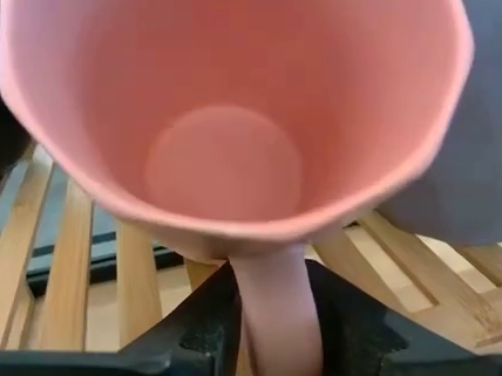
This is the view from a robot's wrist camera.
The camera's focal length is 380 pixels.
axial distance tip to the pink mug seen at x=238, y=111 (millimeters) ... 37
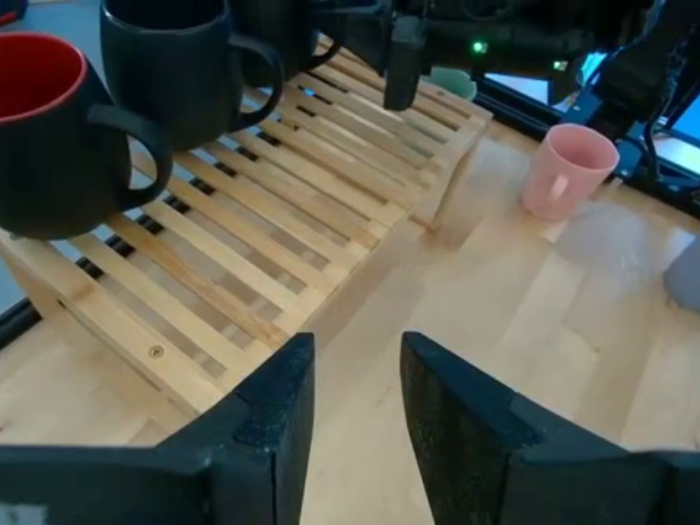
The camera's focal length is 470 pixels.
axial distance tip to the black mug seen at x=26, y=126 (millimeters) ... 155
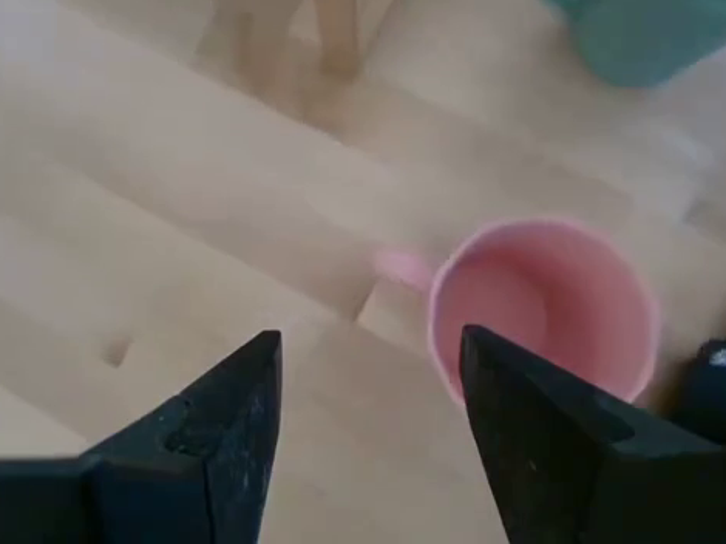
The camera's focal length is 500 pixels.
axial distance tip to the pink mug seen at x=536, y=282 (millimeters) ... 159
